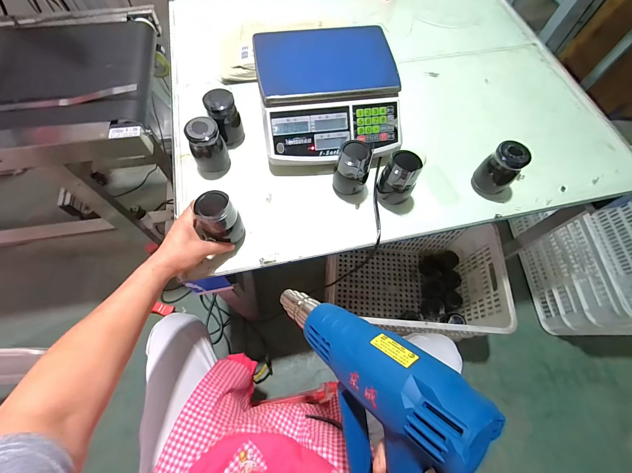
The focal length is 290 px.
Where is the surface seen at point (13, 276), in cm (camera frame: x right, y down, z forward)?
(-118.0, 15.7, 115.0)

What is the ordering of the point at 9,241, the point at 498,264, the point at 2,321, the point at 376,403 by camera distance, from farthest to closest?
the point at 9,241
the point at 2,321
the point at 498,264
the point at 376,403

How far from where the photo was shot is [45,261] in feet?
3.78

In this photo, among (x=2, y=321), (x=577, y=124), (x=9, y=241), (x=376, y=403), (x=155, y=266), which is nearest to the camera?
(x=376, y=403)

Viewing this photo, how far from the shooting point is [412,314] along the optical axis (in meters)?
1.08

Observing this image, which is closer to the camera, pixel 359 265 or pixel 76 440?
pixel 76 440

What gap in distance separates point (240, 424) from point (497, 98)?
36.42 inches

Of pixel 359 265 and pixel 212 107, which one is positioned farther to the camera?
pixel 359 265

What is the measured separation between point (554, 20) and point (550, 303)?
100.2 centimetres

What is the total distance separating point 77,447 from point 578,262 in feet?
4.31

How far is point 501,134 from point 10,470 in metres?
0.91

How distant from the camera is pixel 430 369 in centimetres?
23.4

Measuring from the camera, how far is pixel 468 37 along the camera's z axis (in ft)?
2.86

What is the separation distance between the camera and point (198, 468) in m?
0.42

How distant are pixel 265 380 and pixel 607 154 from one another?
114.3 centimetres

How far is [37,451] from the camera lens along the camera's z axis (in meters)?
0.23

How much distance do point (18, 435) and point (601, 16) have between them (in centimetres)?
267.9

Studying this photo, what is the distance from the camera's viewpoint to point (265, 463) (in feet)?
1.39

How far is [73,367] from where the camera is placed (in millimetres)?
299

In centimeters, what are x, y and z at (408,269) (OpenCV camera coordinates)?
(37.4, 13.5, 118.6)

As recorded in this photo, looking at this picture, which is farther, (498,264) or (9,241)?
(9,241)

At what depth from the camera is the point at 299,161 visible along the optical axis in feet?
1.93

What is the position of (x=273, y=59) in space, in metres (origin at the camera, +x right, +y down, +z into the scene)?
(-0.089, -0.371, 0.619)
